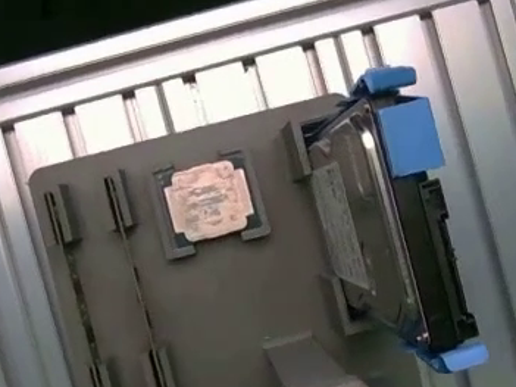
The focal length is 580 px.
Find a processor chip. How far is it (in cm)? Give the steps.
Pixel: (209, 202)
Edge pixels: (170, 210), (248, 191)
Span in the image = √((248 - 170)² + (210 - 191)²) = 80 px
Actual span ≈ 4.8 cm
Depth = focal length · actual span / span in the image = 580 · 4.8 / 80 = 34.8 cm
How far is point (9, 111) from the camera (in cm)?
36.7
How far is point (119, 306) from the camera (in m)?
0.358
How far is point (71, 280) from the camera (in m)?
0.343
